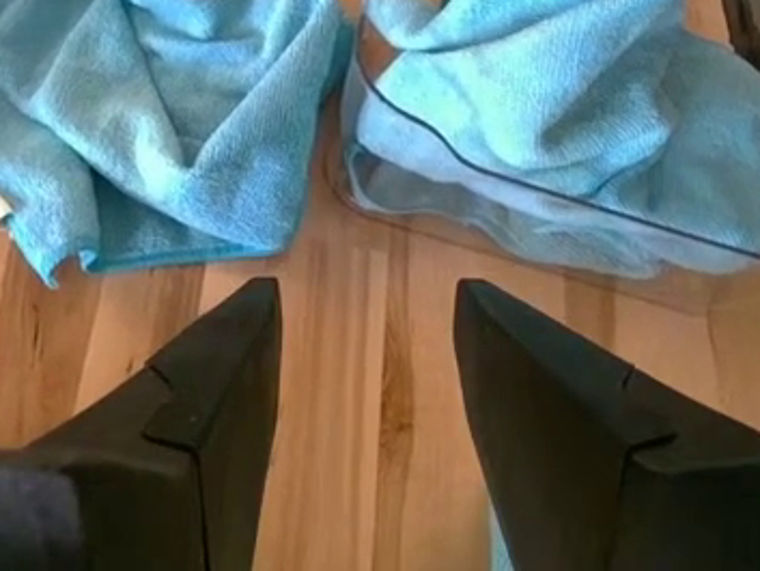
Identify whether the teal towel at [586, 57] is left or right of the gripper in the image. Confirmed: right.
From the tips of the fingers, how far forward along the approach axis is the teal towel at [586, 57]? Roughly 6.5 inches ahead of the tips.
